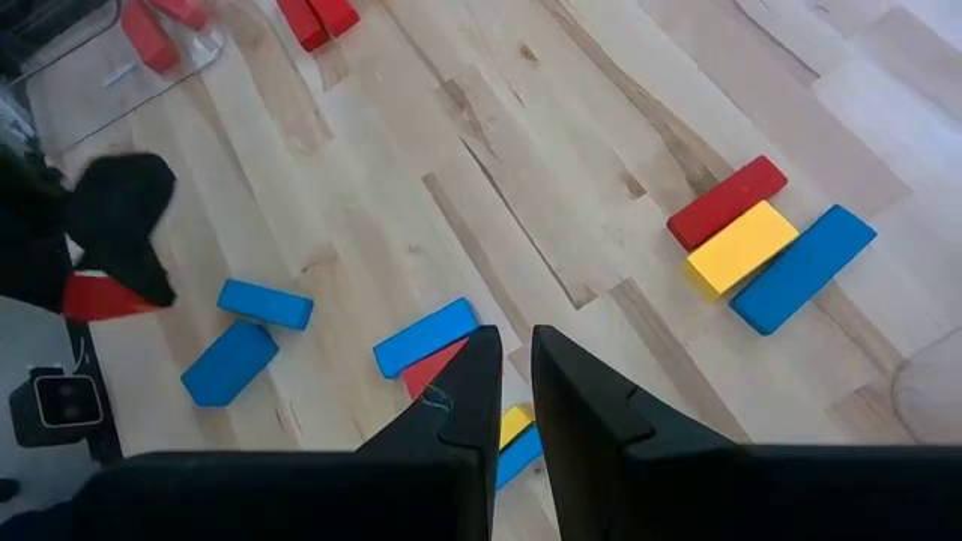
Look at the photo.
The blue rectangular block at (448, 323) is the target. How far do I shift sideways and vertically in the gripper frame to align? 0.032 m to the left / 0.100 m down
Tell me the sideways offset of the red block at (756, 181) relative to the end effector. 0.171 m to the right
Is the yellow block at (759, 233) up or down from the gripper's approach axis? down
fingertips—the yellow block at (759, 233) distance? 0.247 m
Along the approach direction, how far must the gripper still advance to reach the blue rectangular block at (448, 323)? 0.207 m
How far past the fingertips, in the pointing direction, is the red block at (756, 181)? 0.222 m
